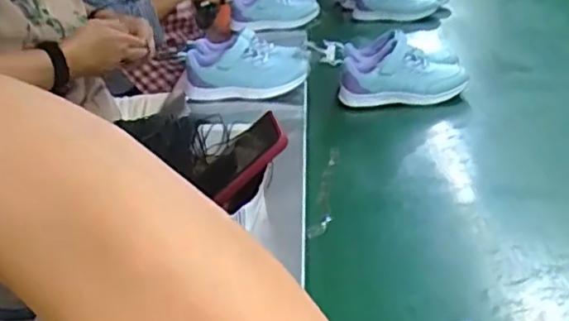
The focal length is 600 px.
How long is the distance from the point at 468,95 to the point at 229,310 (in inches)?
33.90

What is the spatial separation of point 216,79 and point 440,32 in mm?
564

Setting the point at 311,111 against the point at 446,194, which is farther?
the point at 311,111

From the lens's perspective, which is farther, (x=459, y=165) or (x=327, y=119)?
(x=327, y=119)

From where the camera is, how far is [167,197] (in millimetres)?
210

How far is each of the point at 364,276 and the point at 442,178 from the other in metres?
0.22

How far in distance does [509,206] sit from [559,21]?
0.81 meters

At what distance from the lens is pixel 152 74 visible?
1416 mm

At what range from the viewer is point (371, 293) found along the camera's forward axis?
0.58 metres

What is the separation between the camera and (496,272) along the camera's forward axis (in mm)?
586

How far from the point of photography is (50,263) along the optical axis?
197 millimetres

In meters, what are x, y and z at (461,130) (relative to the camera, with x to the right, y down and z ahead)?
(0.259, -0.044, 0.884)

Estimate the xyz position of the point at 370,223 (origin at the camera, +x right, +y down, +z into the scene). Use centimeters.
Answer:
(9.8, 7.2, 68.4)

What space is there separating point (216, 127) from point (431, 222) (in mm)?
262

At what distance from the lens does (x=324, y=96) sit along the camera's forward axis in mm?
974

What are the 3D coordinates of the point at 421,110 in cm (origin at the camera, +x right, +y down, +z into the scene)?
(21.6, -7.9, 95.6)

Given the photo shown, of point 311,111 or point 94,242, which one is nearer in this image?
point 94,242

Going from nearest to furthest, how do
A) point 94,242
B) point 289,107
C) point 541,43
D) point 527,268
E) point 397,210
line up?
point 94,242 < point 527,268 < point 397,210 < point 289,107 < point 541,43

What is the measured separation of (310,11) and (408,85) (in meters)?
0.46

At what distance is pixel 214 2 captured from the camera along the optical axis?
1.33 metres

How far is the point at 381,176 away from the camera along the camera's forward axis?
798 mm

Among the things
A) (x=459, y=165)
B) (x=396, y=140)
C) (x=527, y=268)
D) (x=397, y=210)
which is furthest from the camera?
(x=396, y=140)

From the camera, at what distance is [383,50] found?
1.01 meters
